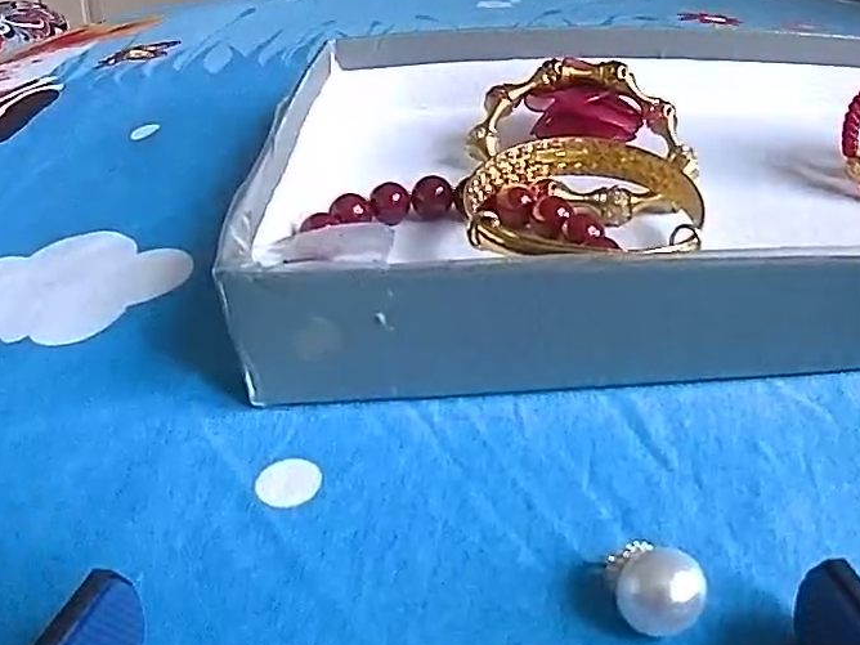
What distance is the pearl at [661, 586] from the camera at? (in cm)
11.0

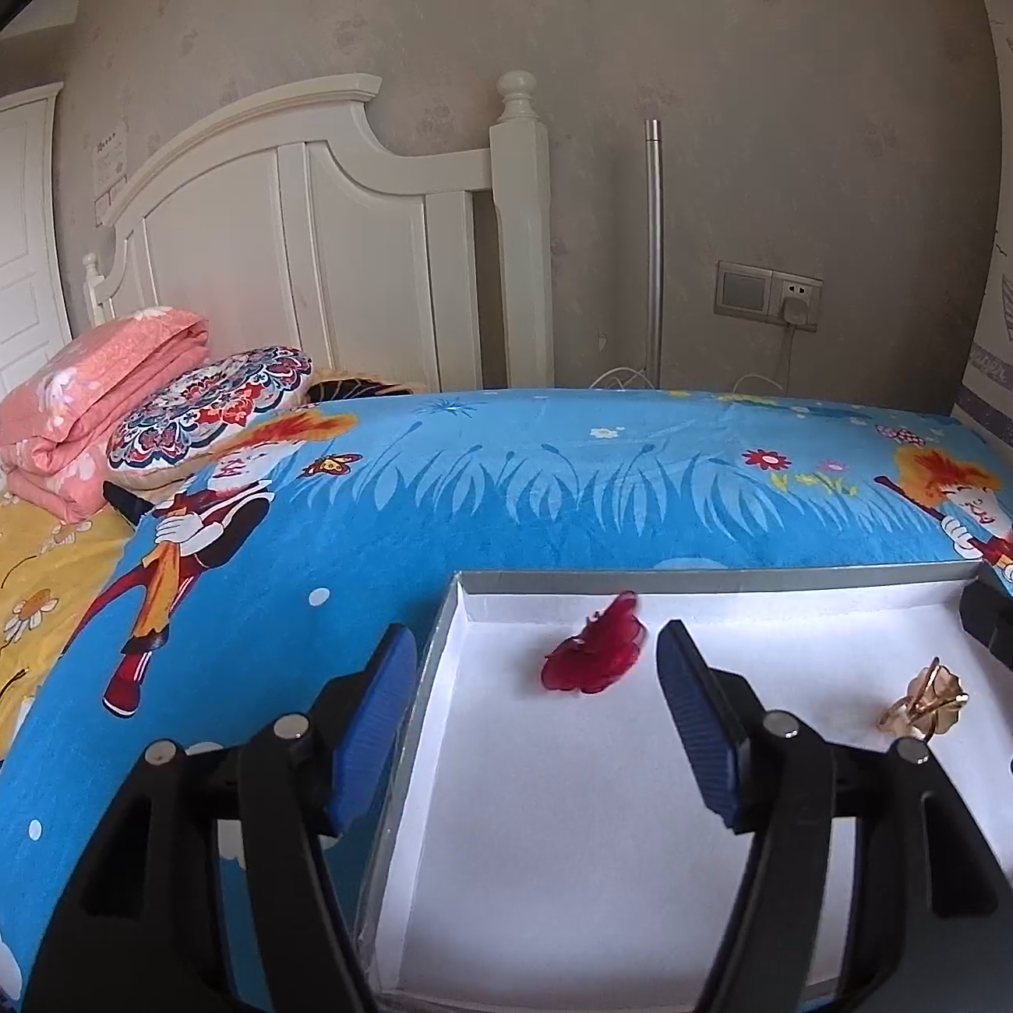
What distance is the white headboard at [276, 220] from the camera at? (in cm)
70.5

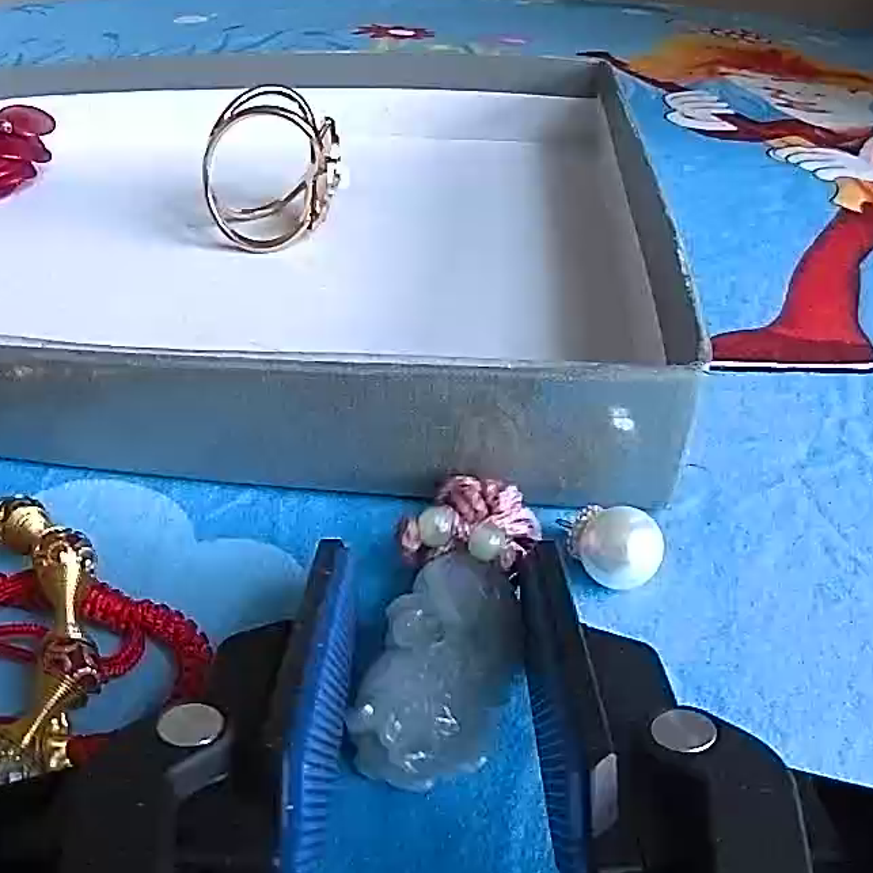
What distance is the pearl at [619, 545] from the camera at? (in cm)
12.8

